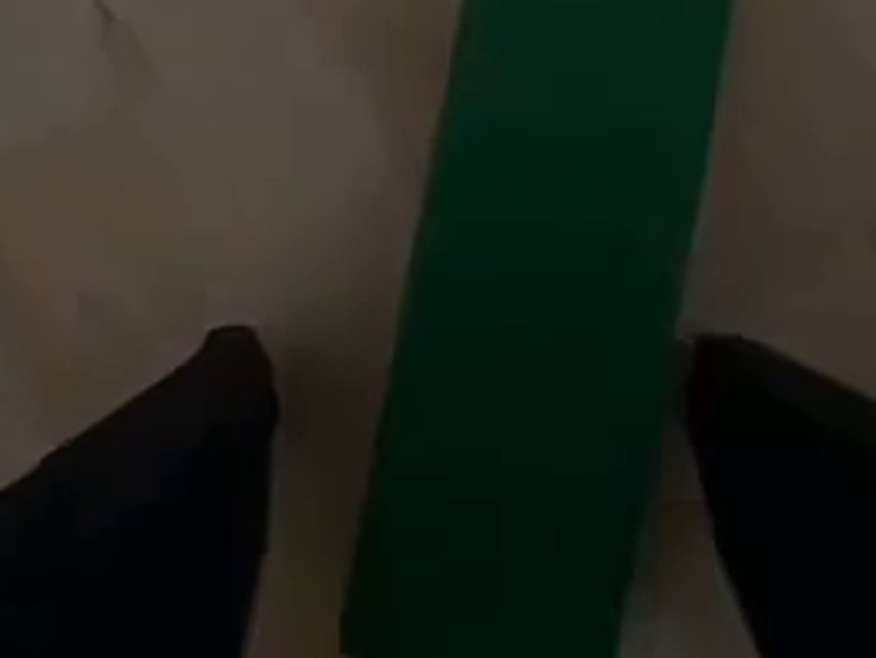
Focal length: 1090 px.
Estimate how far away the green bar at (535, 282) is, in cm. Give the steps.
Actual span ≈ 2.5 cm
Endpoints: (410, 258), (681, 310)
Span in pixels = sqrt((681 - 410)^2 + (310 - 258)^2) = 276 px
Depth = focal length * actual span / span in pixels = 1090 * 2.5 / 276 = 9.9 cm
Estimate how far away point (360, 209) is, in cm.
11.5
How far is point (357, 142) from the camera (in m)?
0.116
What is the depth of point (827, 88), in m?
0.115
